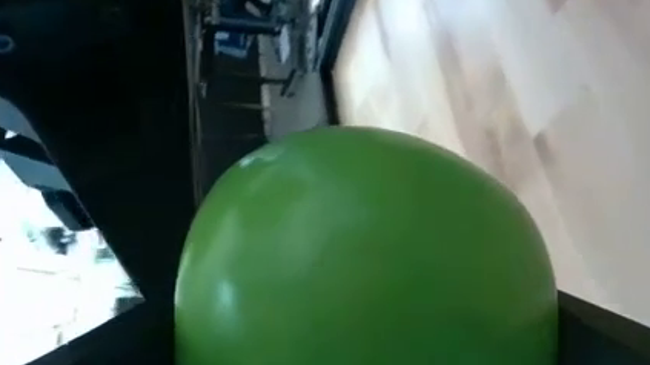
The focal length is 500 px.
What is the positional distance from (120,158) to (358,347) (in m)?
0.08

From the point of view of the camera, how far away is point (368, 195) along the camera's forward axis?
7.6cm

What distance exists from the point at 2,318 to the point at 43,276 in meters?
0.37

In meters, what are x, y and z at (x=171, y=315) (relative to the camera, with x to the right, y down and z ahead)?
(-0.027, 0.023, 0.086)

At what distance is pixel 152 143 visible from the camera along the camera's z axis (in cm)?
12.1

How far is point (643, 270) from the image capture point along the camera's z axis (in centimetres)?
19.7

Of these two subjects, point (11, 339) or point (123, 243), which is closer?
point (123, 243)

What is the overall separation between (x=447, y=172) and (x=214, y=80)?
465.5 cm

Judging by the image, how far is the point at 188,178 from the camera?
0.12 m

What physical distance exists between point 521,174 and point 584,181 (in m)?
0.05

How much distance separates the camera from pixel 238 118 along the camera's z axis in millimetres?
4949

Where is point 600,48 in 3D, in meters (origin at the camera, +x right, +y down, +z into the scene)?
(0.121, -0.059, 0.224)

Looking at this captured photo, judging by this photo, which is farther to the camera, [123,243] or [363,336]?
[123,243]

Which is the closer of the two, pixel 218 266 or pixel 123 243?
pixel 218 266

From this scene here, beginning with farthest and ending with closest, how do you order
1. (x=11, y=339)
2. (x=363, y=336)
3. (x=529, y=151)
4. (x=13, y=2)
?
(x=11, y=339)
(x=529, y=151)
(x=13, y=2)
(x=363, y=336)

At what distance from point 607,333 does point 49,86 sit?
0.13m

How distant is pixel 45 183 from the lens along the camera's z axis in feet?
0.48

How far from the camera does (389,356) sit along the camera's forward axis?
71mm

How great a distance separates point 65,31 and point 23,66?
0.01 meters

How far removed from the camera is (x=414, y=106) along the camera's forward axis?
41.0cm

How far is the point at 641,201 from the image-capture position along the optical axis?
19.9 centimetres

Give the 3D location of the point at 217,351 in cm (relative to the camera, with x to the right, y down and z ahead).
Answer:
(-1.7, 2.6, 7.5)

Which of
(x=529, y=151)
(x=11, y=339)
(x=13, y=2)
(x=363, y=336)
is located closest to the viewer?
(x=363, y=336)
